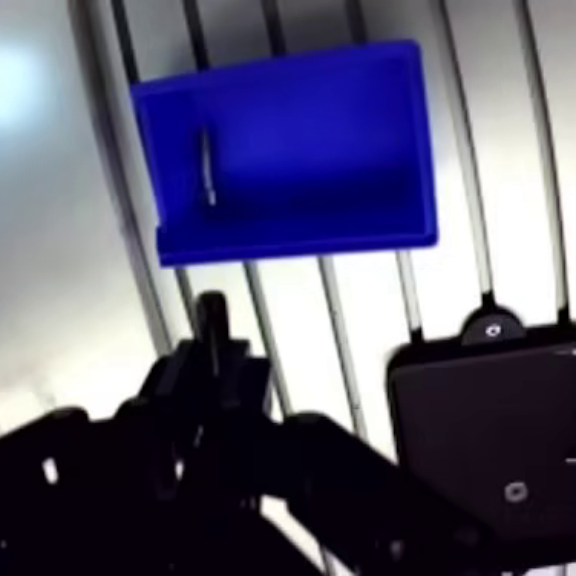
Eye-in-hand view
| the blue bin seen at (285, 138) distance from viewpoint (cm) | 35.0 |
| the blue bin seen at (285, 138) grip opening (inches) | 3.9 |
